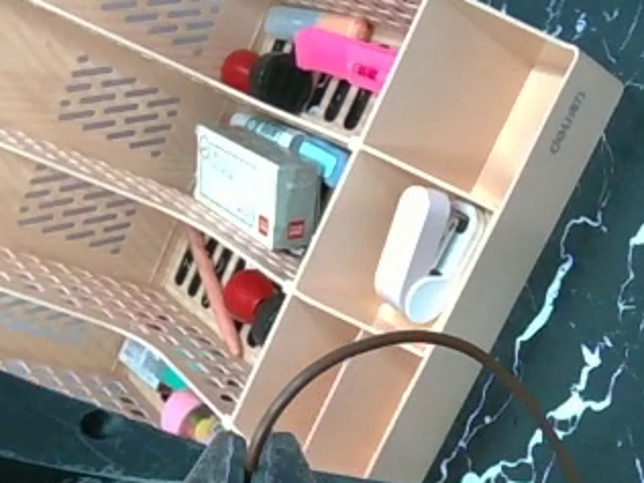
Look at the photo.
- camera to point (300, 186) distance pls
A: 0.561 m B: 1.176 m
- A
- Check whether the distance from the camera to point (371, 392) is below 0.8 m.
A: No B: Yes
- B
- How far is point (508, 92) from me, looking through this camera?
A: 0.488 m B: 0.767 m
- A
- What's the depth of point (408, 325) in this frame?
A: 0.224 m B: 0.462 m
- B
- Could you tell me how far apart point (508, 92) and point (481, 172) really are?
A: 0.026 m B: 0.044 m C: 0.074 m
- B
